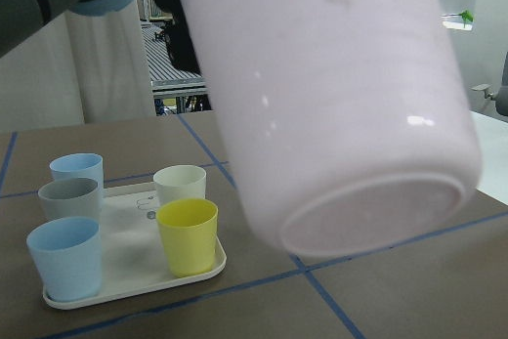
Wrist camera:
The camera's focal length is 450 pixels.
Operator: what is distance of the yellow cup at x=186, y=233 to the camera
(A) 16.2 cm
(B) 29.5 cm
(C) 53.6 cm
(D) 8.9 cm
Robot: C
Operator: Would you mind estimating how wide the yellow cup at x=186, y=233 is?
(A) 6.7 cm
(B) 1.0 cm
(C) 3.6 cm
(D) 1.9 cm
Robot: A
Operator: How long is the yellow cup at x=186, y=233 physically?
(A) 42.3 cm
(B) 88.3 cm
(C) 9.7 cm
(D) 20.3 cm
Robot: C
